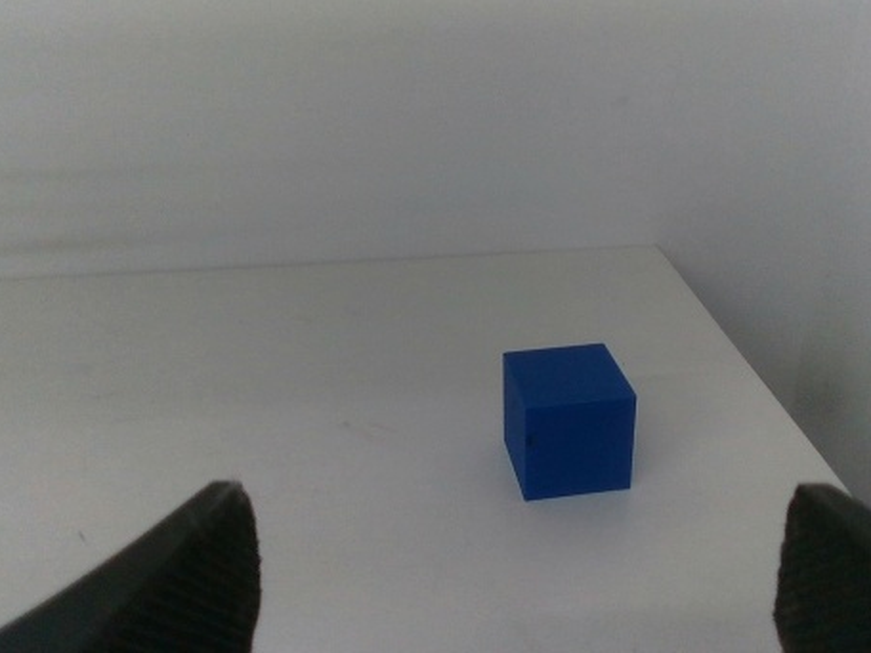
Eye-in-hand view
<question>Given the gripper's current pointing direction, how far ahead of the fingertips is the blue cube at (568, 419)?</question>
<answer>239 mm more.</answer>
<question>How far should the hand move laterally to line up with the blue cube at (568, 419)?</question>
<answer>Should be 32 mm right.</answer>
